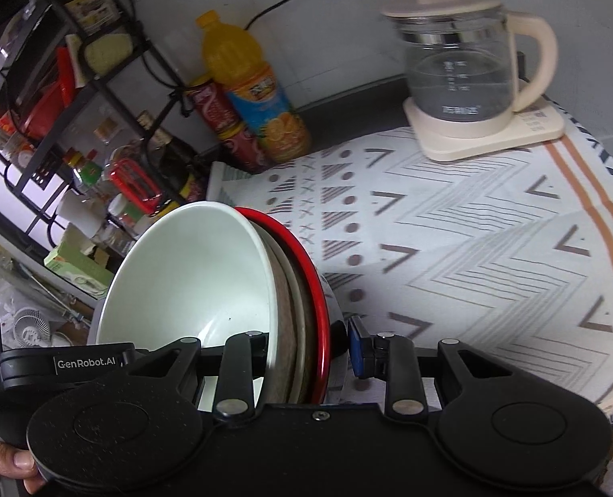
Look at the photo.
Prompt: Please determine how far apart the surface at (345, 24) and the surface at (289, 22) are. Answer in a sentence.
Response: The estimated distance from the surface at (289, 22) to the surface at (345, 24) is 8.3 cm.

Prompt: Depth reading at the surface at (469, 339)? Answer in a sentence.
Response: From the look of it, the surface at (469, 339) is 22.3 cm from the camera.

Prompt: how far away is the surface at (134, 321) from the surface at (178, 323)
Answer in a sentence.
Response: The vector from the surface at (178, 323) to the surface at (134, 321) has a length of 3.3 cm.

Prompt: camera to the surface at (513, 145) distance pls
Answer in a sentence.
Response: The surface at (513, 145) sits 28.0 cm from the camera.

Prompt: Checking: how far is the surface at (345, 24) from my camera right now? Answer in a sentence.
Response: The surface at (345, 24) lies at roughly 35.5 cm from the camera.

Prompt: Need the camera-distance difference: the surface at (289, 22) minus the surface at (134, 321). Answer in a sentence.
Response: The front-to-back separation from the surface at (134, 321) back to the surface at (289, 22) is 17.7 cm.

Prompt: is the camera less than 40 cm away from the surface at (178, 323)
(yes/no)
Response: Yes.

